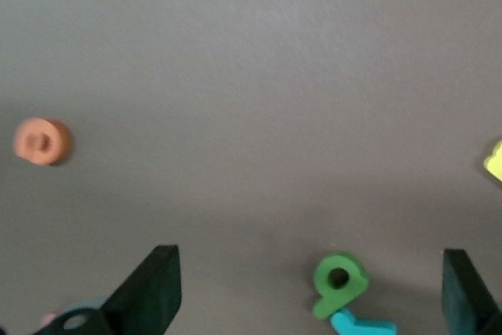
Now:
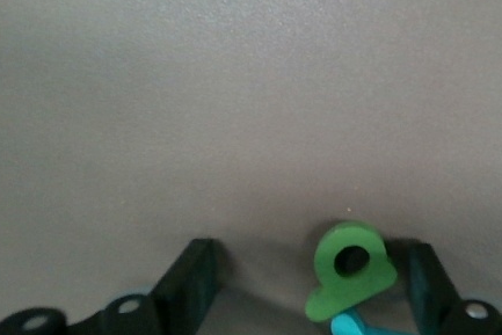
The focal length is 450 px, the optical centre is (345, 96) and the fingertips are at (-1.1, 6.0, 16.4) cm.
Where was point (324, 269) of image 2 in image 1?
[320, 284]
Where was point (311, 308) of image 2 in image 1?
[316, 311]
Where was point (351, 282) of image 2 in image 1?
[339, 291]
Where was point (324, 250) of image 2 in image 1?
[320, 271]
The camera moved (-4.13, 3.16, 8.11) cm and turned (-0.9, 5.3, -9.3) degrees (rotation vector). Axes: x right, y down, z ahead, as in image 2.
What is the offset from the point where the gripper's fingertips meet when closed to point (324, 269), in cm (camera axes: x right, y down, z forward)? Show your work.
In image 1: (320, 284)
Lens distortion: small
With the camera's turn undone = (320, 284) rotated by (0.9, -5.3, 9.3) degrees = (249, 268)
Shift in x = 249 - 324 = -75 px
Pixels from centre = 249 - 345 = -96 px
Depth = (focal length * move right - pixels from centre * move ahead) / shift = (450 * (-4.13) - (-96) * 8.11) / (-75) = (-1858.5 - (-778.56)) / (-75) = -1079.94 / (-75) = 14.4 cm
Right of the camera = (x - centre x) * depth / focal length = (324 - 345) * 14.4 / 450 = -0.7 cm
Down from the camera = (y - centre y) * depth / focal length = (269 - 96) * 14.4 / 450 = 5.5 cm
From the fingertips = (right, down, depth) - fingertips = (-0.7, 5.5, 14.4) - (-1.1, 6.0, 16.4) = (0.4, -0.5, -2.0) cm
Is that point where the fingertips would close? yes
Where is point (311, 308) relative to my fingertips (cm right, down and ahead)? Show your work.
In image 1: (316, 311)
Lens distortion: small
With the camera's turn undone = (316, 311) rotated by (0.9, -5.3, 9.3) degrees = (240, 294)
Shift in x = 240 - 311 = -71 px
Pixels from centre = 240 - 345 = -105 px
Depth = (focal length * move right - pixels from centre * move ahead) / shift = (450 * (-4.13) - (-105) * 8.11) / (-71) = (-1858.5 - (-851.55)) / (-71) = -1006.95 / (-71) = 14.2 cm
Right of the camera = (x - centre x) * depth / focal length = (311 - 345) * 14.2 / 450 = -1.1 cm
Down from the camera = (y - centre y) * depth / focal length = (308 - 96) * 14.2 / 450 = 6.7 cm
From the fingertips = (right, down, depth) - fingertips = (-1.1, 6.7, 14.2) - (-1.1, 6.0, 16.4) = (0.0, 0.7, -2.2) cm
Is that point where the fingertips would close? yes
